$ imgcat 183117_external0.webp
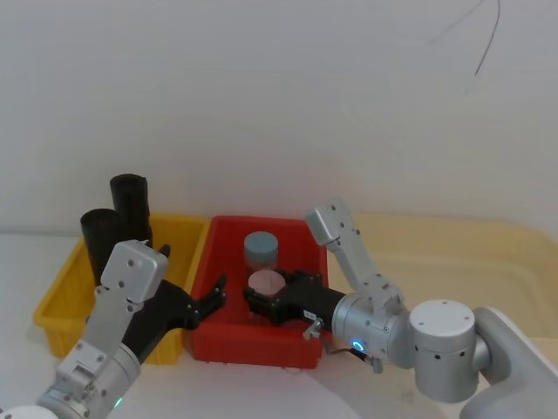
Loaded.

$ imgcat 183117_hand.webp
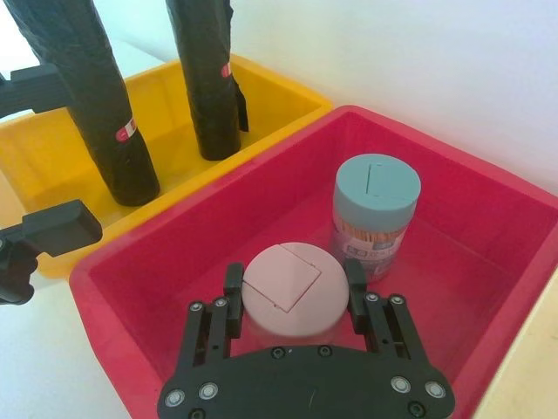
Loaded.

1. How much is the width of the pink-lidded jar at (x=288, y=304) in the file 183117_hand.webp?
It's about 49 mm across.
